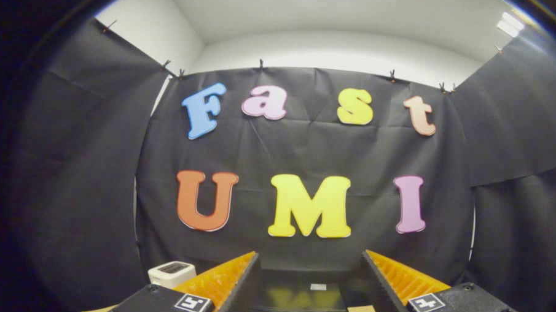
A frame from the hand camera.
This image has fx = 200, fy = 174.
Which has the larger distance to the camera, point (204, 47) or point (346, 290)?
Point (204, 47)
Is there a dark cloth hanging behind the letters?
Yes, there is.
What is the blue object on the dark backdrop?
It is a blue cutout of the letter F.
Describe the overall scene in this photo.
Colorful letters spelling "Fast UMI" are mounted in two rows on black fabric hung in a room with white upper walls. Two gripper fingers with orange surfaces and square black-and-white markers reach in from the bottom, and a small white device sits at the lower left.
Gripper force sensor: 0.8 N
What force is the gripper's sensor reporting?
The gripper's force sensor reports 0.8 N.
